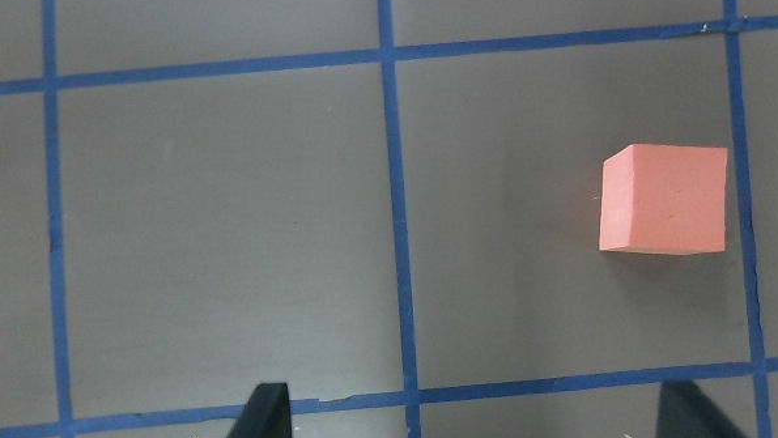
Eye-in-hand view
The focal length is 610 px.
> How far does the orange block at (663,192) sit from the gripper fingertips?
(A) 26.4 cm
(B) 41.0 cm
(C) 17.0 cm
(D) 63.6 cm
(A) 26.4 cm
